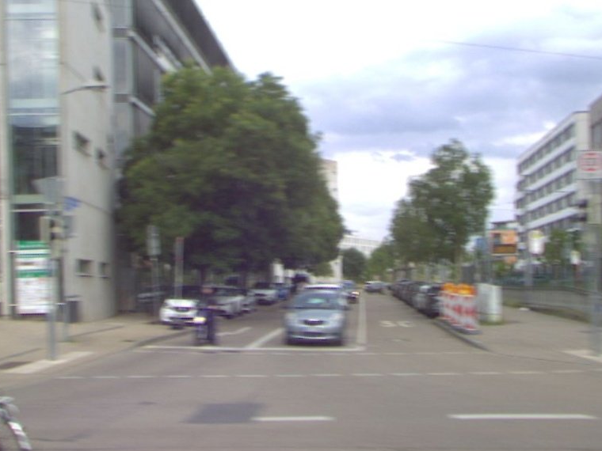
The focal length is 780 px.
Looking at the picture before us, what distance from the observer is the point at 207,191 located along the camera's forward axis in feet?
99.4

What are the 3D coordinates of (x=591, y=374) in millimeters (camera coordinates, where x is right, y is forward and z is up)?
(4693, 12880, -2345)

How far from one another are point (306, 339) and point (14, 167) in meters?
13.2

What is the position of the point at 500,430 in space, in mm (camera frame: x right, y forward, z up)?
(2055, 8115, -2043)

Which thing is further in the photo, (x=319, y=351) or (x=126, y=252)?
(x=126, y=252)

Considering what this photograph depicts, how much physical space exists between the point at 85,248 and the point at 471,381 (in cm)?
1858

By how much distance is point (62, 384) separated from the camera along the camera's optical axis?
13080 millimetres

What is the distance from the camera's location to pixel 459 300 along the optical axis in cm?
2673

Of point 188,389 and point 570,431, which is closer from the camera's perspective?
point 570,431

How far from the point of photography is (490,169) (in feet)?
110

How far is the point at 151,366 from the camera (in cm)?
1562

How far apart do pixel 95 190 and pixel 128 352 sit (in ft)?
39.2

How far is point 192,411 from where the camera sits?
9.97 metres

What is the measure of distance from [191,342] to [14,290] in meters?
7.83

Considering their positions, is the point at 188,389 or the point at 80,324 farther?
the point at 80,324

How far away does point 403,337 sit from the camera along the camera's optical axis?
78.9ft

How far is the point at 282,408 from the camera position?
32.7ft

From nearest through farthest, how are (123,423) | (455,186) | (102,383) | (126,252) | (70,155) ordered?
1. (123,423)
2. (102,383)
3. (70,155)
4. (455,186)
5. (126,252)

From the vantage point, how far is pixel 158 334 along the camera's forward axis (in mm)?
23226

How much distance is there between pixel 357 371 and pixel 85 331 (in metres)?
11.3

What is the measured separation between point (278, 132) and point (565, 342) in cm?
1492

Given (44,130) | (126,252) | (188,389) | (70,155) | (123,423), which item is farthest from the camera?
(126,252)

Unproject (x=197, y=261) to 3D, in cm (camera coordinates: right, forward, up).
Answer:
(-431, 3199, -143)
